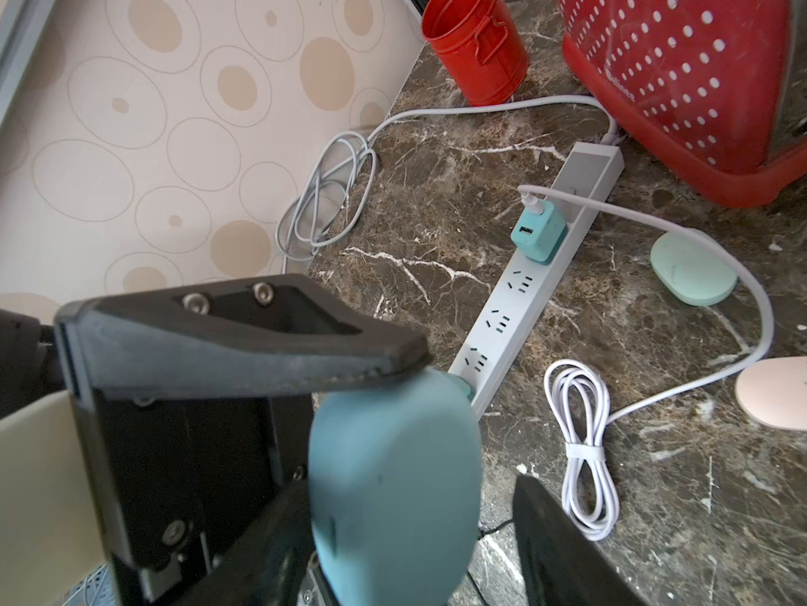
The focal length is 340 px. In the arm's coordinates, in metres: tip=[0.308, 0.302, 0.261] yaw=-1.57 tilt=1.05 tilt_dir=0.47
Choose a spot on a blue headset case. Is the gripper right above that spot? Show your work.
Blue headset case: at (395, 485)
Where the gripper would land: (601, 481)
Error right in the image ≈ 0.011 m, ignoring height (the point only appears left of the landing spot because of the viewpoint)
Error up in the image ≈ 0.004 m
Image right, in the arm's axes = (cos(yaw), sin(yaw)) = (cos(-1.57), sin(-1.57)) = (0.001, -1.000)
Image up, in the arm's axes = (-sin(yaw), cos(yaw)) = (1.000, 0.001)
Move = error right * image right + error up * image up = 0.011 * (0.001, -1.000) + 0.004 * (1.000, 0.001) = (0.004, -0.011) m
Target = tip + move = (0.308, 0.302) + (0.004, -0.011) = (0.312, 0.291) m
Distance to move = sqrt(0.004^2 + (-0.011)^2) = 0.012 m
Lined up (within 0.02 m)? 0.012 < 0.02, so yes
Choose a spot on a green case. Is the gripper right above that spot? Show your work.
Green case: at (692, 269)
Where the gripper would land: (601, 481)
Error right in the image ≈ 0.092 m
Error up in the image ≈ 0.136 m
Image right, in the arm's axes = (cos(yaw), sin(yaw)) = (cos(-1.57), sin(-1.57)) = (0.001, -1.000)
Image up, in the arm's axes = (-sin(yaw), cos(yaw)) = (1.000, 0.001)
Move = error right * image right + error up * image up = 0.092 * (0.001, -1.000) + 0.136 * (1.000, 0.001) = (0.136, -0.092) m
Target = tip + move = (0.308, 0.302) + (0.136, -0.092) = (0.444, 0.210) m
Distance to move = sqrt(0.136^2 + (-0.092)^2) = 0.164 m
Lined up (within 0.02 m)? 0.164 >= 0.02, so no
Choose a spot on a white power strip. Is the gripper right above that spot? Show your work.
White power strip: at (549, 269)
Where the gripper would land: (601, 481)
Error right in the image ≈ -0.006 m
Error up in the image ≈ 0.167 m
Image right, in the arm's axes = (cos(yaw), sin(yaw)) = (cos(-1.57), sin(-1.57)) = (0.001, -1.000)
Image up, in the arm's axes = (-sin(yaw), cos(yaw)) = (1.000, 0.001)
Move = error right * image right + error up * image up = -0.006 * (0.001, -1.000) + 0.167 * (1.000, 0.001) = (0.167, 0.006) m
Target = tip + move = (0.308, 0.302) + (0.167, 0.006) = (0.475, 0.308) m
Distance to move = sqrt(0.167^2 + 0.006^2) = 0.167 m
Lined up (within 0.02 m)? 0.167 >= 0.02, so no
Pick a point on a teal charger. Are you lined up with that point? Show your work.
Teal charger: at (539, 232)
Where the gripper would land: (601, 481)
Error right in the image ≈ 0.001 m
Error up in the image ≈ 0.177 m
Image right, in the arm's axes = (cos(yaw), sin(yaw)) = (cos(-1.57), sin(-1.57)) = (0.001, -1.000)
Image up, in the arm's axes = (-sin(yaw), cos(yaw)) = (1.000, 0.001)
Move = error right * image right + error up * image up = 0.001 * (0.001, -1.000) + 0.177 * (1.000, 0.001) = (0.177, -0.001) m
Target = tip + move = (0.308, 0.302) + (0.177, -0.001) = (0.485, 0.301) m
Distance to move = sqrt(0.177^2 + (-0.001)^2) = 0.177 m
Lined up (within 0.02 m)? 0.177 >= 0.02, so no
